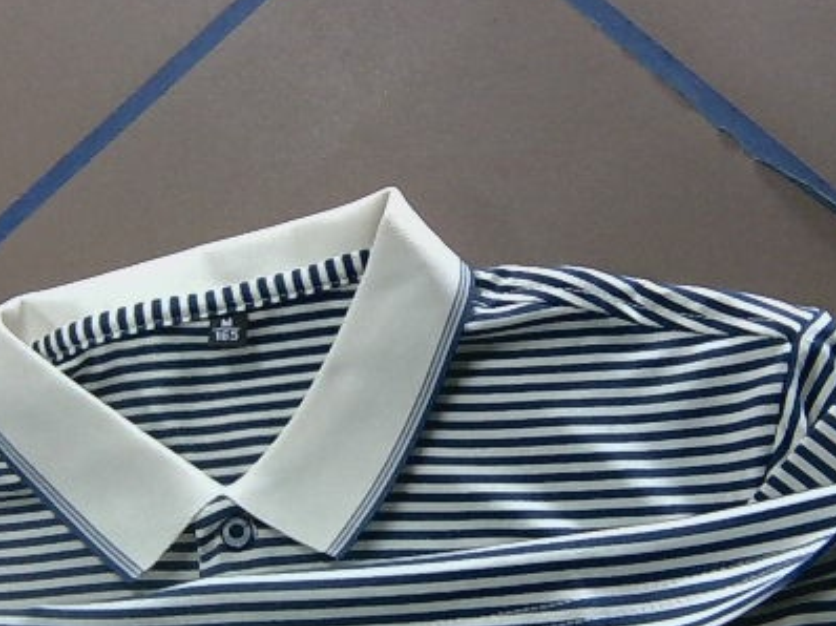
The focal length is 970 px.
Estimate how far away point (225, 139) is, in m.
0.38
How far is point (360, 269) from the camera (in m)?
0.34
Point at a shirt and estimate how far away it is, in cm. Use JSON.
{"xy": [316, 532], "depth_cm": 32.0}
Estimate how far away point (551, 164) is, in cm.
35.2
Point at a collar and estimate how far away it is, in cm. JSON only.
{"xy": [120, 488], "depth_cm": 33.9}
